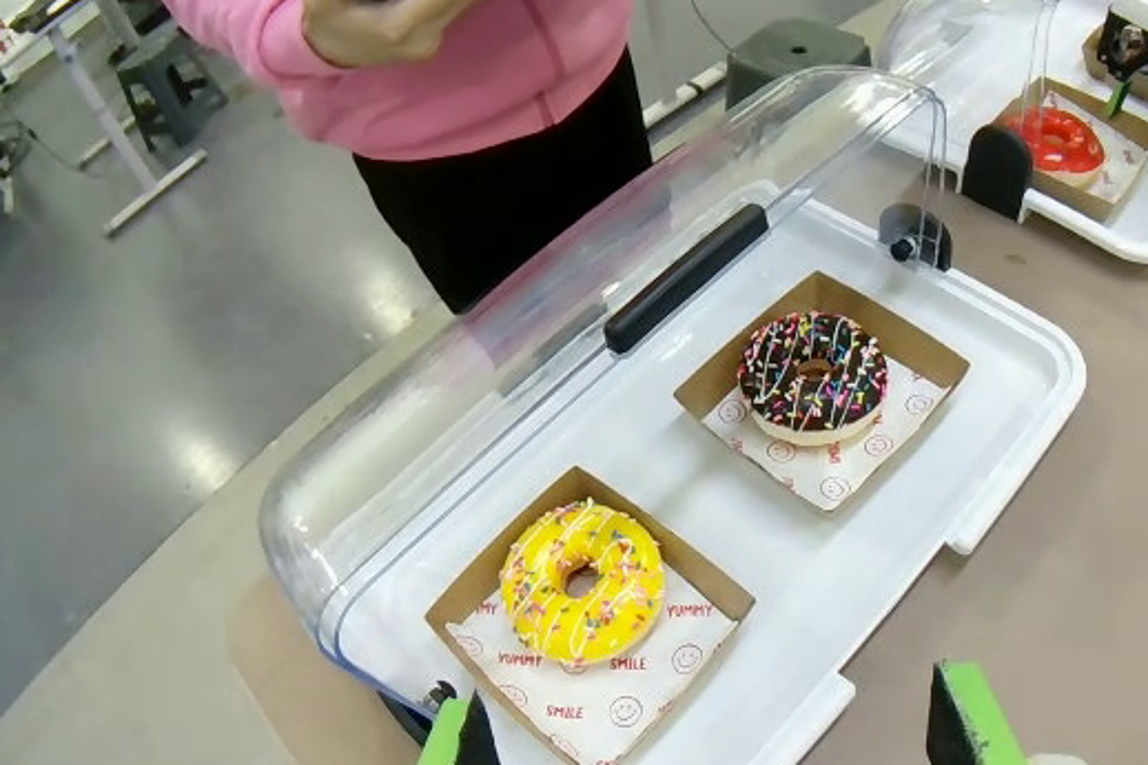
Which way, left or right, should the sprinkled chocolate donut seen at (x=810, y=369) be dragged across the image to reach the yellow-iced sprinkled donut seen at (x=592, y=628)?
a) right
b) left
b) left
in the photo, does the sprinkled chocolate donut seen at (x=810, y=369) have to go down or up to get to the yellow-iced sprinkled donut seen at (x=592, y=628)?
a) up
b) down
b) down
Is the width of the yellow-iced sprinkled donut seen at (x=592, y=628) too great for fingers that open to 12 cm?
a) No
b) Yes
a) No
